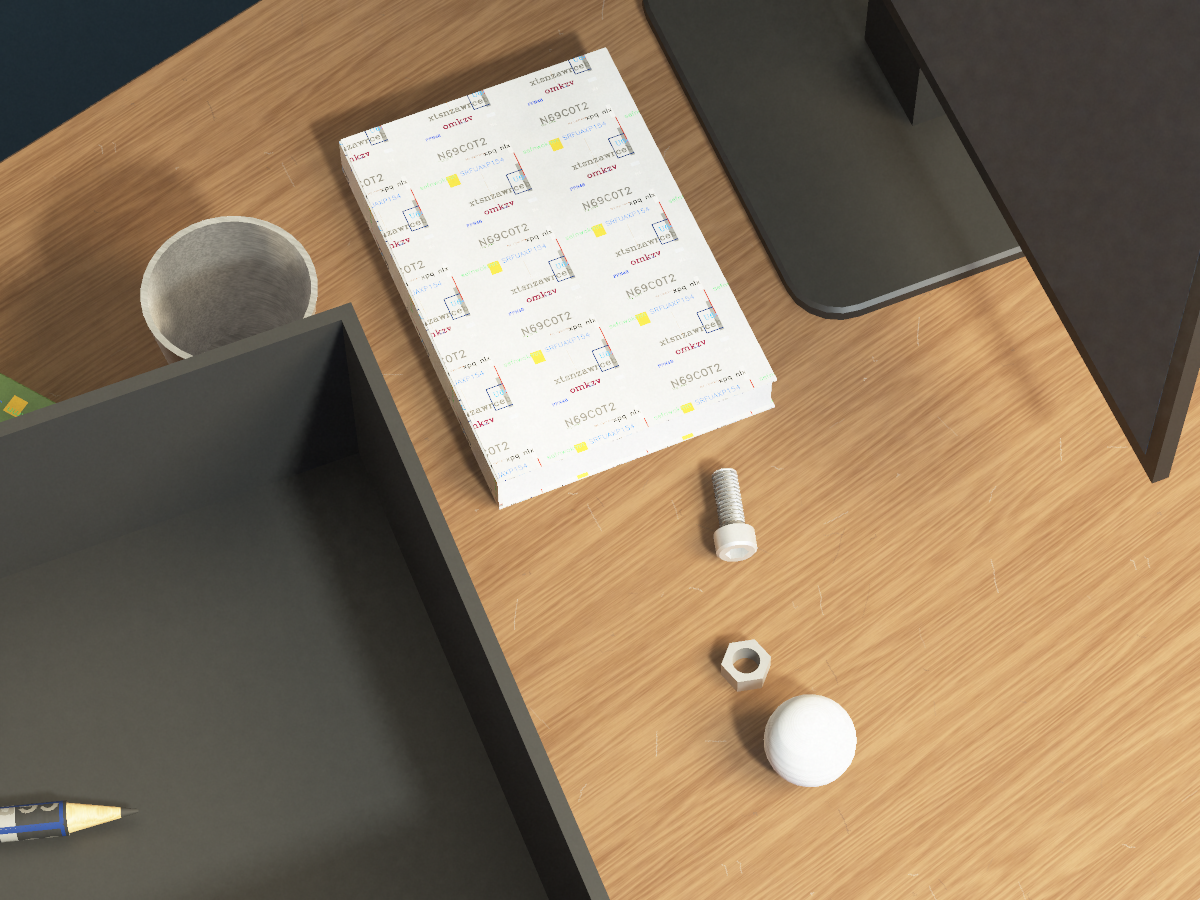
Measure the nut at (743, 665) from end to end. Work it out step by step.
True span ≈ 2.2 cm
Opposite edges: (721, 669), (770, 661)
Apparent span = sqrt((770 - 721)^2 + (669 - 661)^2) = 50 px
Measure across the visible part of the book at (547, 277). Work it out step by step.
True span ≈ 14.0 cm
Opposite edges: (420, 336), (690, 212)
Apparent span = sqrt((690 - 420)^2 + (336 - 212)^2) = 297 px
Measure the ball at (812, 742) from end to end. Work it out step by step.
True span ≈ 3.9 cm
Opposite edges: (777, 707), (842, 772)
Apparent span = sqrt((842 - 777)^2 + (772 - 707)^2) = 92 px
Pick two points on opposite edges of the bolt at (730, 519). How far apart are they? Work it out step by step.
True span ≈ 4.2 cm
Opposite edges: (722, 468), (738, 560)
Apparent span = sqrt((738 - 722)^2 + (560 - 468)^2) = 93 px
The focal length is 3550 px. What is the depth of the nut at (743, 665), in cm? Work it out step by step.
Depth = focal length * true span / apparent span = 3550 * 2.2 / 50 = 156.2 cm
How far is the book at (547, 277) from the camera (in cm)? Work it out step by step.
Depth = focal length * true span / apparent span = 3550 * 14.0 / 297 = 167.3 cm
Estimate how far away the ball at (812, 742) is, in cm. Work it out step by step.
Depth = focal length * true span / apparent span = 3550 * 3.9 / 92 = 150.5 cm
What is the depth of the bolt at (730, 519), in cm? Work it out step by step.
Depth = focal length * true span / apparent span = 3550 * 4.2 / 93 = 160.3 cm
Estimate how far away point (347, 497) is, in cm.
160.4
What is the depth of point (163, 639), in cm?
157.0
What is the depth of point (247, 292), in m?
1.621
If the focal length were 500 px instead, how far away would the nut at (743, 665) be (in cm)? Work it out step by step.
Depth = focal length * true span / apparent span = 500 * 2.2 / 50 = 22.0 cm
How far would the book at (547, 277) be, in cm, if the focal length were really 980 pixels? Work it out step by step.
Depth = focal length * true span / apparent span = 980 * 14.0 / 297 = 46.2 cm
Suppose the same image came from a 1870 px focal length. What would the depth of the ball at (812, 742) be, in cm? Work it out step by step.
Depth = focal length * true span / apparent span = 1870 * 3.9 / 92 = 79.3 cm
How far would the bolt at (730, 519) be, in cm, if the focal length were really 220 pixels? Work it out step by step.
Depth = focal length * true span / apparent span = 220 * 4.2 / 93 = 9.9 cm
